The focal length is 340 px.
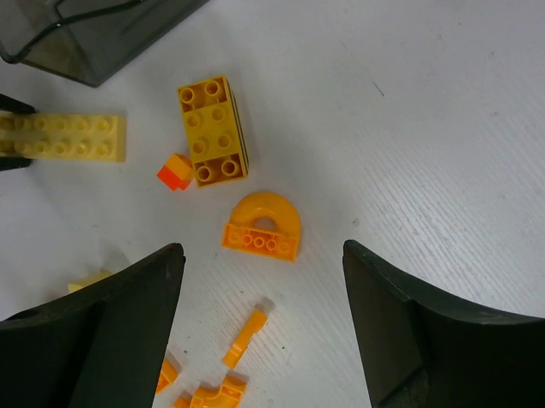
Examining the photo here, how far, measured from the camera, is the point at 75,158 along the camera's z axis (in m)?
0.232

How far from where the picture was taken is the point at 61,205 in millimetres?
246

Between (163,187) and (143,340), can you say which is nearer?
(143,340)

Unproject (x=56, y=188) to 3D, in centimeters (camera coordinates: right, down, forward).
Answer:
(-15.8, -1.2, 24.6)

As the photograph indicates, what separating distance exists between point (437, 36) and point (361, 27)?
0.044m

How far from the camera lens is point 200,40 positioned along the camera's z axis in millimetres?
221

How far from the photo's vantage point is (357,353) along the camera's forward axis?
21.5 cm

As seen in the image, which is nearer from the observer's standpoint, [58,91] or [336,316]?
[336,316]

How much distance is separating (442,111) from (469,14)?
5.6 centimetres

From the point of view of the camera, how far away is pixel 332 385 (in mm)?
219

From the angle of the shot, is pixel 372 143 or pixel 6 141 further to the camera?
pixel 6 141

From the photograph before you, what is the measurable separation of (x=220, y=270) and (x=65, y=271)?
0.120 m

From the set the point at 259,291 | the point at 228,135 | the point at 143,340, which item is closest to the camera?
the point at 143,340

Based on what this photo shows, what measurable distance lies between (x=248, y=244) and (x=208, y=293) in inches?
1.92

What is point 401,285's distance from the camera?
0.092 meters

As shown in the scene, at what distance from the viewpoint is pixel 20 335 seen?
0.055 m

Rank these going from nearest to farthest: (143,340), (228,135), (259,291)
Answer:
(143,340) → (228,135) → (259,291)

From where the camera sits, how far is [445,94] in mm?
198

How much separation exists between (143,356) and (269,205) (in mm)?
127

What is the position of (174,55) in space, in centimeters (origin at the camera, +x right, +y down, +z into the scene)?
(-6.5, -9.9, 22.5)

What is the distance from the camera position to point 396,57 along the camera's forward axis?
0.660 ft

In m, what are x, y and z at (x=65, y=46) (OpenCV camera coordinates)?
(-0.112, -0.086, 0.183)

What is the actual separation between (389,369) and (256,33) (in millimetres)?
201
